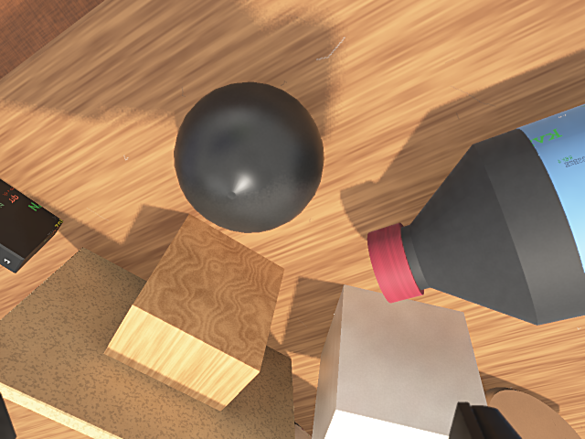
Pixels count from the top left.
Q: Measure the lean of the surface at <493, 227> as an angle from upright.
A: 38 degrees
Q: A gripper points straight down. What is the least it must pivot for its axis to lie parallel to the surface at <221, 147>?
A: 54 degrees
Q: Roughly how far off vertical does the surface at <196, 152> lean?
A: 53 degrees
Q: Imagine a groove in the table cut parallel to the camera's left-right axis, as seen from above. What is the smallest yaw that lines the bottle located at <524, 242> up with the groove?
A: 26 degrees
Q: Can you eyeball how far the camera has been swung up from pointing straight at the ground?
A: 34 degrees
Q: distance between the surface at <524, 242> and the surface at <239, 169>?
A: 90 mm
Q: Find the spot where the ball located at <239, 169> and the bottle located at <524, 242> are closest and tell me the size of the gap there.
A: 27 mm
